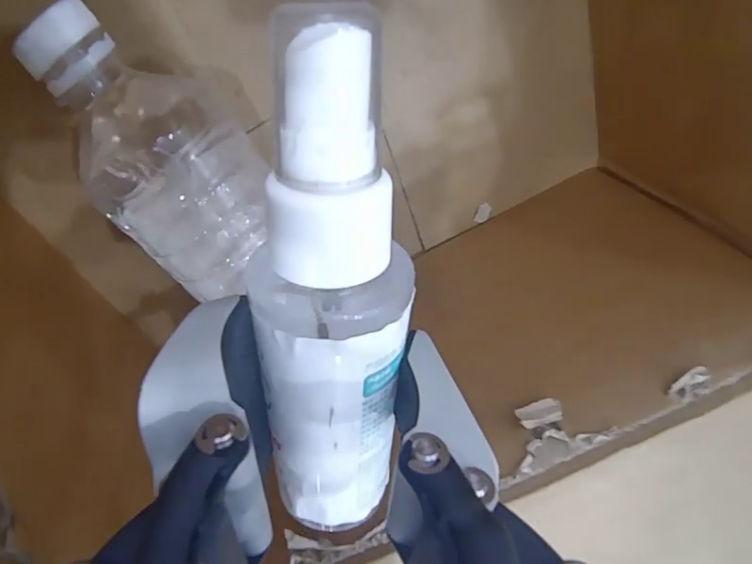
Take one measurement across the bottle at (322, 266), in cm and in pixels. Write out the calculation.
Real span ≈ 3.8 cm
Opposite edges: (248, 266), (412, 266)
Apparent span = 412 - 248 = 164 px
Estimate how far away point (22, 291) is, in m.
0.185
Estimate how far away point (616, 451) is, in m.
0.162
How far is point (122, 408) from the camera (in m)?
0.212
